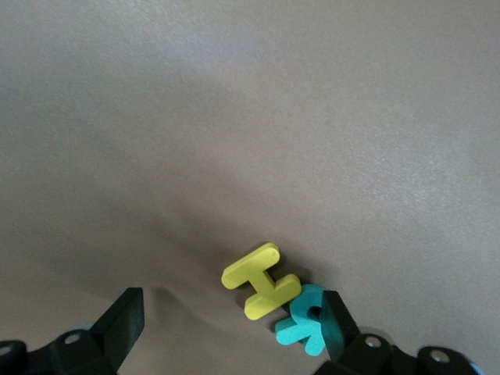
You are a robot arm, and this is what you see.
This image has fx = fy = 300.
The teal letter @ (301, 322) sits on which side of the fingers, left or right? right
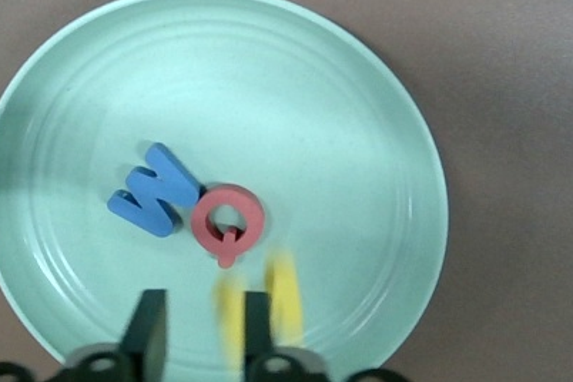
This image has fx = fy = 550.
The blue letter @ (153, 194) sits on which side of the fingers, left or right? left
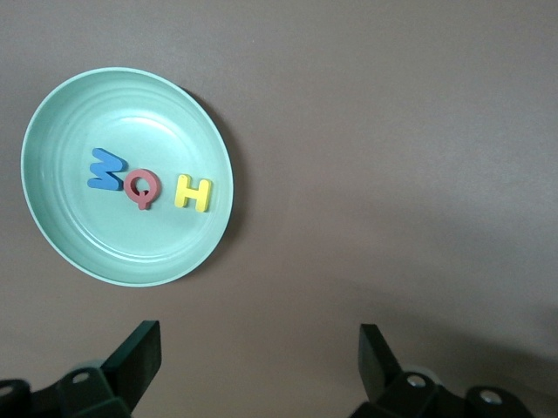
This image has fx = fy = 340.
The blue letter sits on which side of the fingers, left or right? left
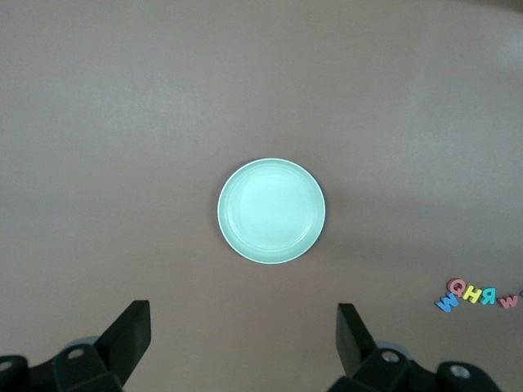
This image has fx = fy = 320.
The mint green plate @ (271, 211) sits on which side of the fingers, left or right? right
